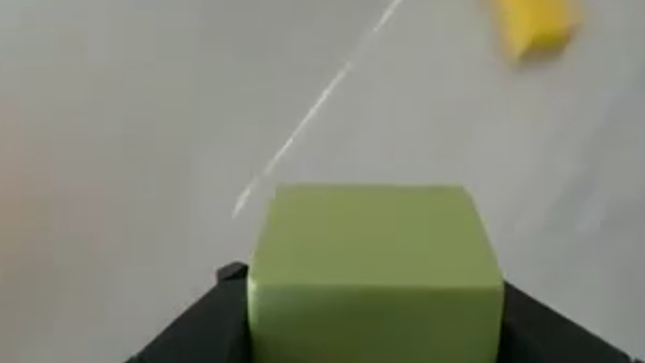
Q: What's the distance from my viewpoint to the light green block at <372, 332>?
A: around 8.4 centimeters
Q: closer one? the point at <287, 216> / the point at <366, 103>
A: the point at <287, 216>
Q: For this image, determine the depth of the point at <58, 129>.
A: around 30.1 centimeters
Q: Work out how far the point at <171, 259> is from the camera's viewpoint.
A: around 28.8 centimeters
